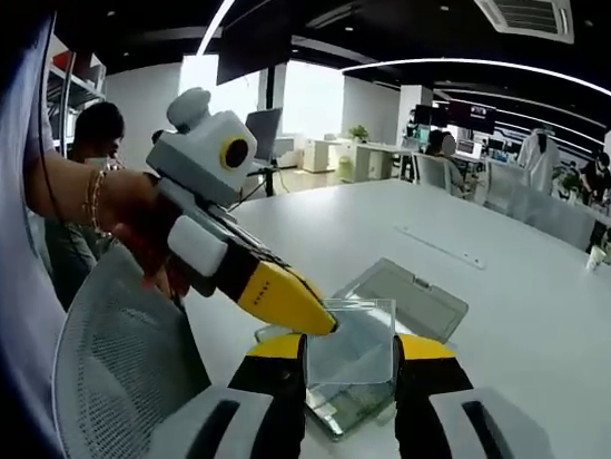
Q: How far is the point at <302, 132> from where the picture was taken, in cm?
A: 496.5 centimeters.
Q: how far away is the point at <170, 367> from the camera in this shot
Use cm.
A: Its depth is about 22.2 centimeters.
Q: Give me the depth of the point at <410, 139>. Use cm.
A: Around 395.2 centimeters.
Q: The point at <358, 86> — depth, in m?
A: About 5.102 meters from the camera.
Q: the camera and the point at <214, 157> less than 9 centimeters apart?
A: no
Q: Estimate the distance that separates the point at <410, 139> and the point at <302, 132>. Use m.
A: 2.353 meters or so.
